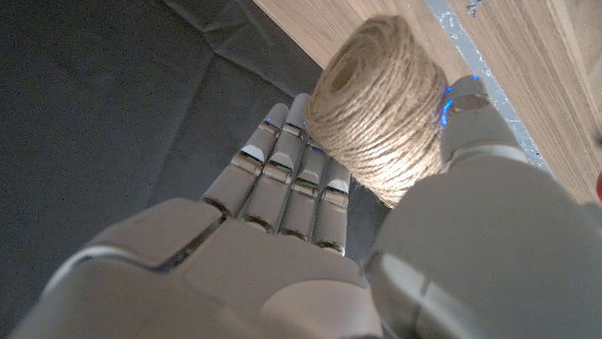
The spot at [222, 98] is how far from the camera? around 429 mm
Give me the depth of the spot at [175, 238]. around 62 mm
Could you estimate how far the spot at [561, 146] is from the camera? around 304 mm
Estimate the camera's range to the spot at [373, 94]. around 99 mm
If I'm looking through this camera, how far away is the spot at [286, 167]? around 113 mm
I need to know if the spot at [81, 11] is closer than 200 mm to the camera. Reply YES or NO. NO
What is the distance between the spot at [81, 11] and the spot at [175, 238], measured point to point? around 472 mm
